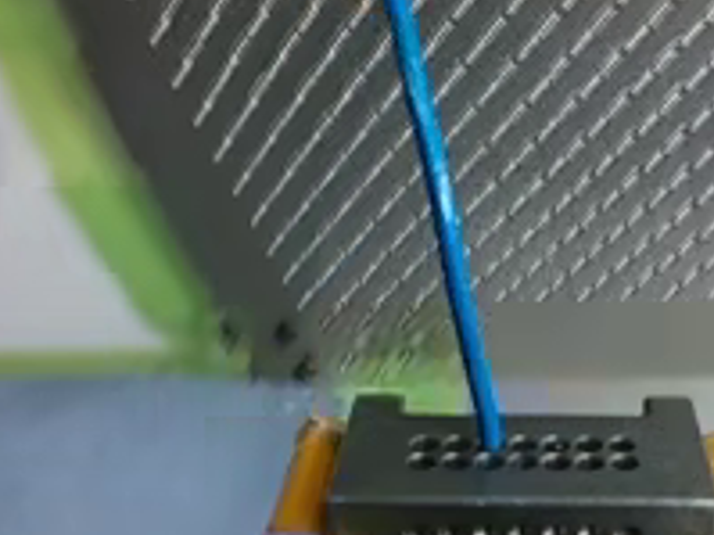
Q1. Tell me how far into the scene the spot at (238, 414) sits, measured from the camera.
A1. ~716mm

Q2. Can you tell how far the spot at (174, 278) is from the camera?
A2. ~546mm

Q3. distance camera the spot at (19, 472)
A3. ~772mm

Q4. Let me check the distance from the spot at (310, 213) to the spot at (496, 285).
A4. ~92mm

Q5. From where this photo was taken, how far away is the spot at (496, 285)?
A5. ~500mm

